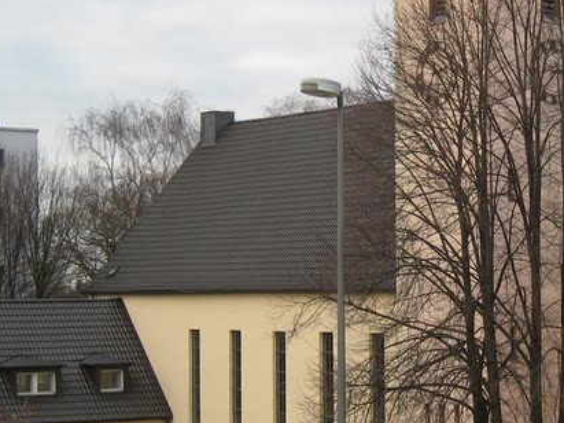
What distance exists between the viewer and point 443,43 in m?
22.2

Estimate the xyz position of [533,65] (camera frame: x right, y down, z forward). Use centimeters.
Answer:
(371, -216, 2107)

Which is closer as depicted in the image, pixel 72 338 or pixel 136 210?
pixel 72 338

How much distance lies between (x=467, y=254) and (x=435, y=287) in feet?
3.44

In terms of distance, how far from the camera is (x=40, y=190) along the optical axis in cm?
7166

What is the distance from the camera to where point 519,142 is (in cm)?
2375

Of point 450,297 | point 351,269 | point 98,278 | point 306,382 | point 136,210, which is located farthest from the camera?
point 136,210

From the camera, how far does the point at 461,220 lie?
69.9 ft

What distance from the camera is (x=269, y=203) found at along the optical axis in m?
41.5

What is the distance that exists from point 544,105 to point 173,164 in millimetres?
57011

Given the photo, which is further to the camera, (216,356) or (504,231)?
(216,356)

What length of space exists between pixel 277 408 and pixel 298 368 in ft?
4.76

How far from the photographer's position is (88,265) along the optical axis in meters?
71.3

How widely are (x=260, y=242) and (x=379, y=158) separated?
642 inches

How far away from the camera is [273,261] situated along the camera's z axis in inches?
1546

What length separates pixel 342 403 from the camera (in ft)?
65.2

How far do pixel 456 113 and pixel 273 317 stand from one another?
17500 mm

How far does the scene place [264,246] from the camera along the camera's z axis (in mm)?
40165

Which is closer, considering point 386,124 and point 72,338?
point 386,124

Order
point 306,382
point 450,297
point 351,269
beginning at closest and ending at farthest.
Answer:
point 450,297, point 351,269, point 306,382

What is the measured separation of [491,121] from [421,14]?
117 inches

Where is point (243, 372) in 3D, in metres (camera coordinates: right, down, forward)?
(-1.02, 4.37, 39.61)

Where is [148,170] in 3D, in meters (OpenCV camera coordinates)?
(-7.25, -2.24, 80.09)
